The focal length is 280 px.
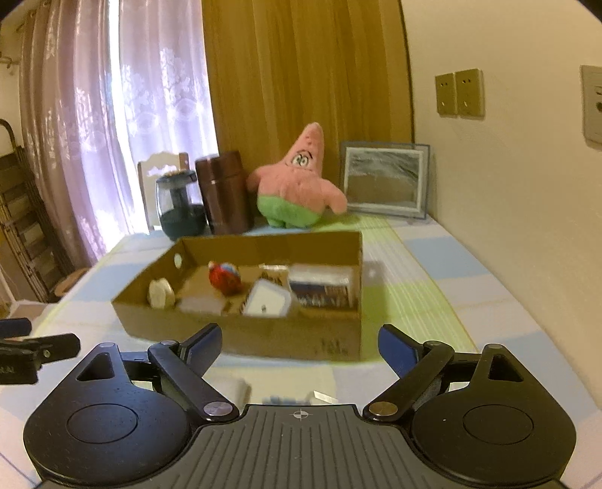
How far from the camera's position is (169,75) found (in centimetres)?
116.8

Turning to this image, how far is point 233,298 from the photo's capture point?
1.383 ft

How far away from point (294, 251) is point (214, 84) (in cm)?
46.9

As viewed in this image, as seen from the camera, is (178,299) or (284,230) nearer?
(178,299)

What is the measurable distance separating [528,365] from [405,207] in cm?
44.5

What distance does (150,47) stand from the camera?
107.3cm

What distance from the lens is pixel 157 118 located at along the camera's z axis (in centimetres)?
130.4

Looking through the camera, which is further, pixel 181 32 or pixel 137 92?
pixel 137 92

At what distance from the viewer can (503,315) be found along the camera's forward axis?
30.6cm

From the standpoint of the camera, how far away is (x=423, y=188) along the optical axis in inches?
22.33

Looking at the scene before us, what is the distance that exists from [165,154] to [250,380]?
1.27 metres

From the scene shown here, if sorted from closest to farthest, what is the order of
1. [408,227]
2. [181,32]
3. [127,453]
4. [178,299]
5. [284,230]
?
[127,453]
[178,299]
[408,227]
[284,230]
[181,32]

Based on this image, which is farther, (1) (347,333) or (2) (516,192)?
(2) (516,192)

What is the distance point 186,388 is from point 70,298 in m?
0.61

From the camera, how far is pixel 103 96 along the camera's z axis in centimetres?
115.3

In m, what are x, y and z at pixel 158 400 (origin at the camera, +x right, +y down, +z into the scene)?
(-0.034, 0.034, 0.056)

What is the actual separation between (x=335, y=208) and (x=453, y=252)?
26.6cm

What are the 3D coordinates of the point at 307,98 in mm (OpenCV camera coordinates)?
(17, -388, 595)

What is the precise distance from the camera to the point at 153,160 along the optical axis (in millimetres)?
1239

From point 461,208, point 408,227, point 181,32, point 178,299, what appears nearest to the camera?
point 178,299

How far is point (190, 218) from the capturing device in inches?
24.76

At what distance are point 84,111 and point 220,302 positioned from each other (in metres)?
1.77

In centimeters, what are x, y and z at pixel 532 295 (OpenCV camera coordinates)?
(32.5, 5.0, 29.2)
